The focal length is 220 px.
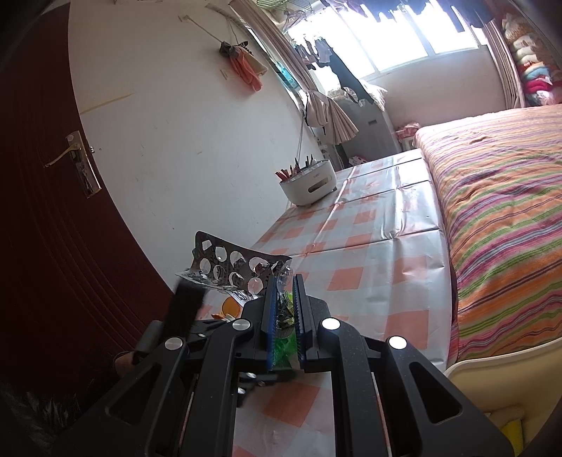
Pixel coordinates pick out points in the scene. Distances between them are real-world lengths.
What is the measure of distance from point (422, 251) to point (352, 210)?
0.29 m

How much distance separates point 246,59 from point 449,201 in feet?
4.37

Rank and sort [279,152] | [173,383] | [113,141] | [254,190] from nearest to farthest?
[173,383], [113,141], [254,190], [279,152]

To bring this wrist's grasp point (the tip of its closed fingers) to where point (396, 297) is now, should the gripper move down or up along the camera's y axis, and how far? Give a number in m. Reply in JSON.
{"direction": "down", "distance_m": 0.055}

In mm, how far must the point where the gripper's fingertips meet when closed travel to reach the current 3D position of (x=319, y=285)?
259

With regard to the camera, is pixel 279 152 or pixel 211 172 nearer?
pixel 211 172

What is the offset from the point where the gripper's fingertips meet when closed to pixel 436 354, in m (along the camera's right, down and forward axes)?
(0.159, 0.093, 0.025)

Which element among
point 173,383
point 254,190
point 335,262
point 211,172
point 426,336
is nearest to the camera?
point 173,383

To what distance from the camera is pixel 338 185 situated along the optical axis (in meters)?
0.85

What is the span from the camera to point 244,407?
0.667 feet

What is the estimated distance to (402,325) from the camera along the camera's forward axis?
21.3cm

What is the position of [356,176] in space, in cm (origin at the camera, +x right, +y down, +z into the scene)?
(30.2, -22.0, 82.8)

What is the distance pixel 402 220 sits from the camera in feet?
1.34

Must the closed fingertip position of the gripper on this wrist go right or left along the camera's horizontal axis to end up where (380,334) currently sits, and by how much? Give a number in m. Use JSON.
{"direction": "right", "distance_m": 0.118}

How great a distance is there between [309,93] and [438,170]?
1.35 m

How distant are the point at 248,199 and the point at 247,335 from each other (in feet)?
3.16

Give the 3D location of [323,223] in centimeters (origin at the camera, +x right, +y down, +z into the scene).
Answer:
(11.4, -1.9, 59.9)

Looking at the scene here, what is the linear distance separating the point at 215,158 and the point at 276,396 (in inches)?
35.76

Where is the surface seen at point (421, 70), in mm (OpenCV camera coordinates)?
(1557, -1796, 1521)

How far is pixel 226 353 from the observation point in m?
0.06

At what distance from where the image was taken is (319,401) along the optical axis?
0.18m

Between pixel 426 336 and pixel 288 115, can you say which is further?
pixel 288 115

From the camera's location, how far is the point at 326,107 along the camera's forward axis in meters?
1.52

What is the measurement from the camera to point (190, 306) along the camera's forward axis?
0.17 m

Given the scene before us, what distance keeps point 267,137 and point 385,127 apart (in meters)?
1.28

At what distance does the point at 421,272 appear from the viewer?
0.27 metres

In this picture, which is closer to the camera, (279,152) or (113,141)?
(113,141)
